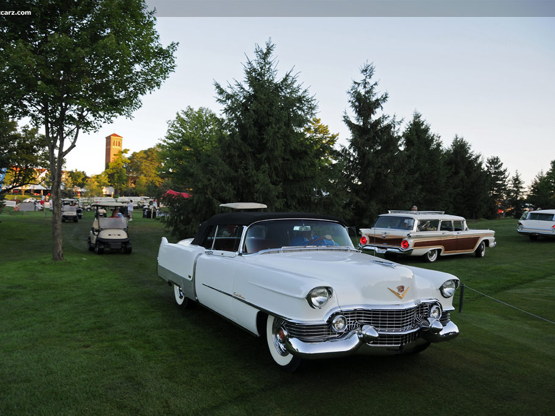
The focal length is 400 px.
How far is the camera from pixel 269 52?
1884 centimetres

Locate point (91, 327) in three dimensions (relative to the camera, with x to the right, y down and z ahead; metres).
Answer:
(-2.83, 1.82, 5.94)

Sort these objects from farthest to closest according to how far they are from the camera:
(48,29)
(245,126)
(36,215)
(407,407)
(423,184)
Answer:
(36,215), (423,184), (245,126), (48,29), (407,407)

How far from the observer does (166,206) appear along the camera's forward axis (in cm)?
1861

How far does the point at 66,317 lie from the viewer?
6.43 metres

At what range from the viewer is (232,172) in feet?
56.9

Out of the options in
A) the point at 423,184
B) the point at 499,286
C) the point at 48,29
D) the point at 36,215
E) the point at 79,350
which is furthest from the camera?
the point at 36,215

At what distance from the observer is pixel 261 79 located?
18719 millimetres

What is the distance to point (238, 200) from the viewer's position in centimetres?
1771

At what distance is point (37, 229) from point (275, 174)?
18.1 metres

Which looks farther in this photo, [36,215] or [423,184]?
[36,215]

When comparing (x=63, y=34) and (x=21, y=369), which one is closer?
(x=21, y=369)

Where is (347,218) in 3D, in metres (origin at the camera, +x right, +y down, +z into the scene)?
(3.93, 0.60, 22.39)

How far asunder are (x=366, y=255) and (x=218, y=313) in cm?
221

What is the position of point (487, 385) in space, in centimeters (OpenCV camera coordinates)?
(220, 186, 423)

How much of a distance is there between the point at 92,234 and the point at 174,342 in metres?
12.8

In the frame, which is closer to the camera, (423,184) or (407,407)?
(407,407)

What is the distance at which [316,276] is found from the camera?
427 centimetres

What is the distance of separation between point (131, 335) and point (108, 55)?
972 centimetres

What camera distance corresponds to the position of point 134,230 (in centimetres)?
2643

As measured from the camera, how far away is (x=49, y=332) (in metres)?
5.64

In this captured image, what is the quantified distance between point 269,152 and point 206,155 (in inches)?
118

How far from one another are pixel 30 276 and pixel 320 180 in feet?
40.4
